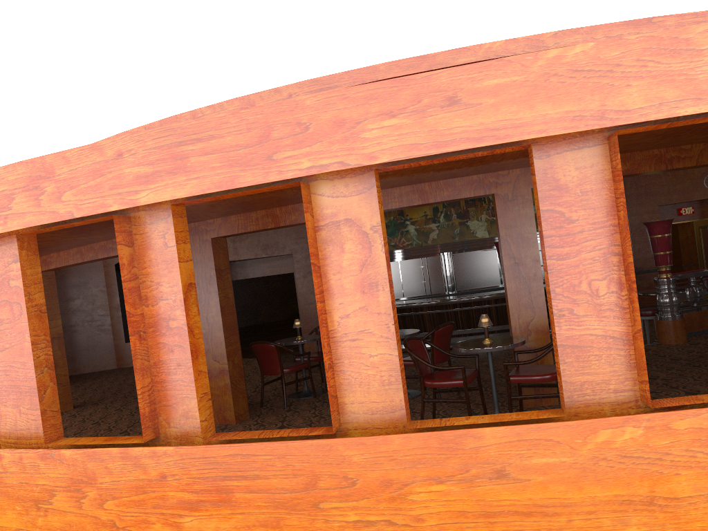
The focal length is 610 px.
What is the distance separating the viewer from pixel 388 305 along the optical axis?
11.6 ft

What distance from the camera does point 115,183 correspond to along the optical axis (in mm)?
3737

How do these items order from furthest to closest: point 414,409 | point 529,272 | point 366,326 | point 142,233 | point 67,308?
point 67,308, point 414,409, point 529,272, point 142,233, point 366,326

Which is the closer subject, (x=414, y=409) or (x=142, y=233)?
(x=142, y=233)

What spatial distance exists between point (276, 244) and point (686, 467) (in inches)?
485

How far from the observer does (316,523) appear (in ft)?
11.4

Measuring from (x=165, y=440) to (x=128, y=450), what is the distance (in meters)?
0.24

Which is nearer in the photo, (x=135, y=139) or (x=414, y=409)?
(x=135, y=139)

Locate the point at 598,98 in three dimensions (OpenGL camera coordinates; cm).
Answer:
(123, 89, -310)

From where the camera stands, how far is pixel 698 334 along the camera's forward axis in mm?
8407

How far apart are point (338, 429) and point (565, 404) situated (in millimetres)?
1295

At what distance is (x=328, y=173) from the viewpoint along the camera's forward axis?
3578 millimetres

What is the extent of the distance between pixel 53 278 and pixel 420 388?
18.4ft

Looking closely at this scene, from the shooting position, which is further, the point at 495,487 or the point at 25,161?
the point at 25,161

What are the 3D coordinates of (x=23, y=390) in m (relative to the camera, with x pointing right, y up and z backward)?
(-2.39, -0.84, -4.43)

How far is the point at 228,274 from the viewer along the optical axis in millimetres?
6892

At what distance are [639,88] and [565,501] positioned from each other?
2138 millimetres

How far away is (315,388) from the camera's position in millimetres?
8172

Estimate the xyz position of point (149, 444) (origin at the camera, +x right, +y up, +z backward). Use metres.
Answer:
(-1.34, -1.12, -4.02)

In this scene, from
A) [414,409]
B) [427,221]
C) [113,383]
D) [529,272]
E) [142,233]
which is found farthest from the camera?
[427,221]

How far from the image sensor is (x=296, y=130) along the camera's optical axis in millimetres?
3386

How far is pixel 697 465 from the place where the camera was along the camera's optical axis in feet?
10.1

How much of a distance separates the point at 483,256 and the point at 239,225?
1001 cm
